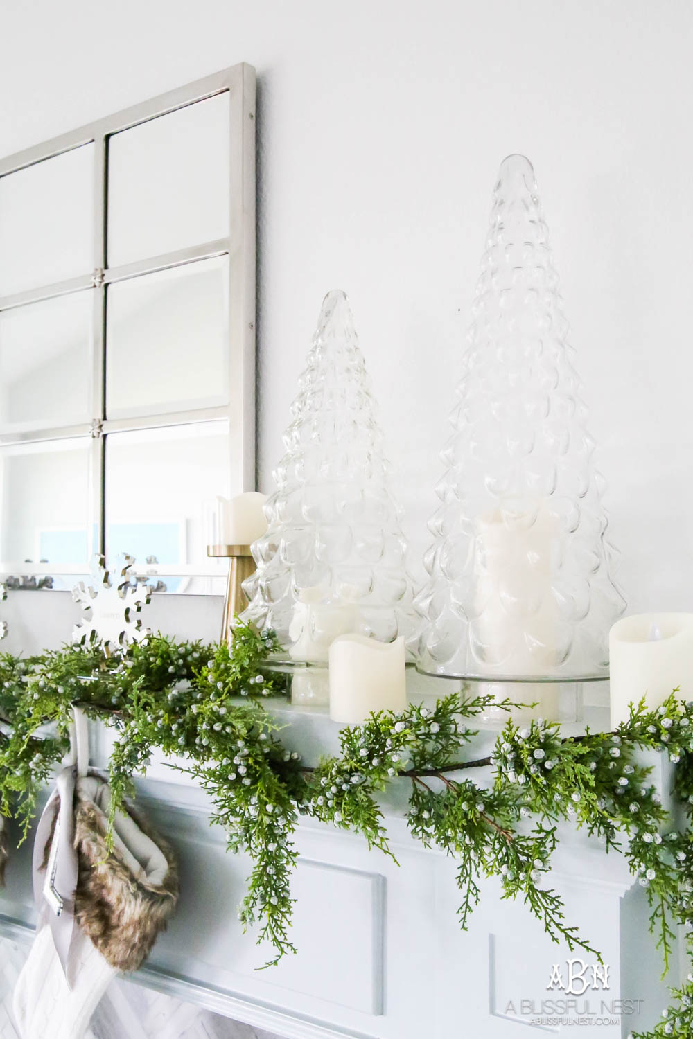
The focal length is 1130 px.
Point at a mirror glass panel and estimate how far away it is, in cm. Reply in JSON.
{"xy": [166, 499], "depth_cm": 159.5}
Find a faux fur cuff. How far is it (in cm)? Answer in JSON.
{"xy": [120, 889], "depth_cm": 131.0}
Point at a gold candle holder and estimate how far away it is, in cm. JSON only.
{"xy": [233, 582], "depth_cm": 141.1}
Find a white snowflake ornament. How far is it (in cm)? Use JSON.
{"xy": [111, 607], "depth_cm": 141.7}
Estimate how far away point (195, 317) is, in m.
1.58
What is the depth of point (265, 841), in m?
1.17
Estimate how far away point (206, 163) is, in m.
1.58
